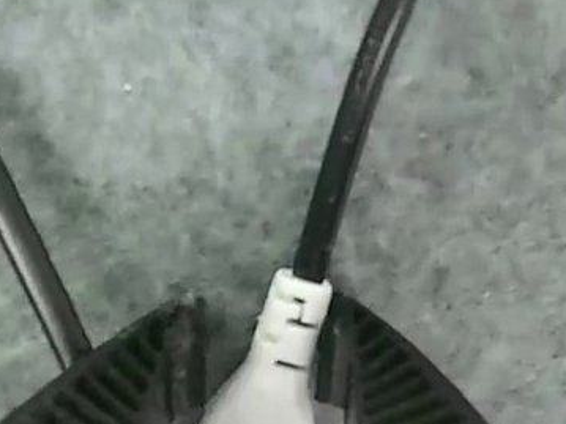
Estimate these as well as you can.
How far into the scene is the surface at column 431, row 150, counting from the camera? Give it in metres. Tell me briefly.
The surface at column 431, row 150 is at a depth of 0.135 metres.
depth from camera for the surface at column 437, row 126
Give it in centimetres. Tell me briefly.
From the viewpoint of this photo, the surface at column 437, row 126 is 13.3 centimetres away.
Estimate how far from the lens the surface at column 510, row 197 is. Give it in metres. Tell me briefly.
In camera coordinates, the surface at column 510, row 197 has a depth of 0.141 metres.
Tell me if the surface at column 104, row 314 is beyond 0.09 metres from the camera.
Yes.
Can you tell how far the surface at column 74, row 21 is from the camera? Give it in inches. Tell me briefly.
From the viewpoint of this photo, the surface at column 74, row 21 is 4.5 inches away.
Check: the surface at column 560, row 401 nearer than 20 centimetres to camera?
Yes.
